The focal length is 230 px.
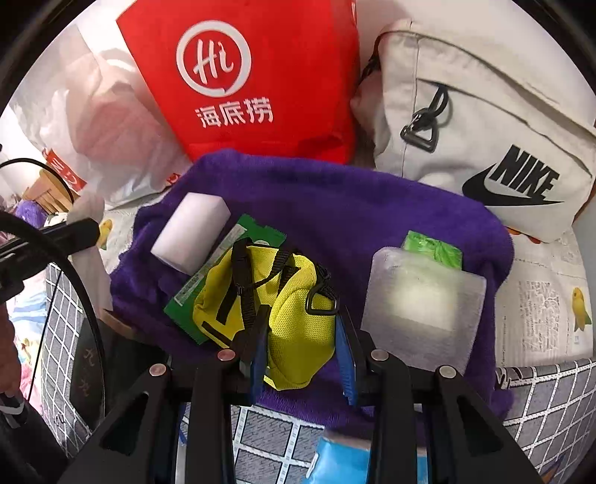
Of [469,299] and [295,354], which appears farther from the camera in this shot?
[469,299]

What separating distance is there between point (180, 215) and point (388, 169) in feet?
0.715

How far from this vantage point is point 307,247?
0.676 ft

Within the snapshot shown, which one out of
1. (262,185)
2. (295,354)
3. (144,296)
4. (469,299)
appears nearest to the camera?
(295,354)

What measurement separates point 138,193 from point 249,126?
202 millimetres

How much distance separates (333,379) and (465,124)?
0.750ft

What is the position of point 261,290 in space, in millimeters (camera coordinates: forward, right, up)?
(132, -24, -22)

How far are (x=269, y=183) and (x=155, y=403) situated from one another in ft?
0.752

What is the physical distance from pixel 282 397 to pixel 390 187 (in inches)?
7.71

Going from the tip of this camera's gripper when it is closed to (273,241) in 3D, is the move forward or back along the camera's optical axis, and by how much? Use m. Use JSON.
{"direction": "forward", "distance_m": 0.083}

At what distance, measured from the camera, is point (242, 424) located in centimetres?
14.2

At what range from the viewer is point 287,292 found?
0.345 ft

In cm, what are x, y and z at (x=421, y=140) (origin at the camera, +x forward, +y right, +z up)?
(16.5, 10.5, 10.0)

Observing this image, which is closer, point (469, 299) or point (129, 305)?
point (469, 299)

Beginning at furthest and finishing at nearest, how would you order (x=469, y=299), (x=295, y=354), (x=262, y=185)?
(x=262, y=185) > (x=469, y=299) > (x=295, y=354)

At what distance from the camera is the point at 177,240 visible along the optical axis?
0.191 metres

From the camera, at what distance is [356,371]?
0.237ft

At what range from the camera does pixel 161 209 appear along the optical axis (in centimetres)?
21.4

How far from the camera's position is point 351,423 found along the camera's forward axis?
0.107 meters

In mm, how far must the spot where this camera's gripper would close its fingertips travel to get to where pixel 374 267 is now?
62

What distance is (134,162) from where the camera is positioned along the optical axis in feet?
0.770

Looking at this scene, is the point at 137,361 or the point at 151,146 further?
the point at 151,146

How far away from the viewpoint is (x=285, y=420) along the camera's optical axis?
5.57 inches

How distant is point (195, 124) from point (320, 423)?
31.1 centimetres

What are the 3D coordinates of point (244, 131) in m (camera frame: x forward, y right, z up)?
(0.214, -0.062, 0.130)

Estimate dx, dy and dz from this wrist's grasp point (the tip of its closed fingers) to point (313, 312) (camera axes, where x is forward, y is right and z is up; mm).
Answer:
(-27, 4, 9)

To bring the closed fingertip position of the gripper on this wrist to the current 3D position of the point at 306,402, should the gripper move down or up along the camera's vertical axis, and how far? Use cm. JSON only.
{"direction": "down", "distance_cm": 5.6}
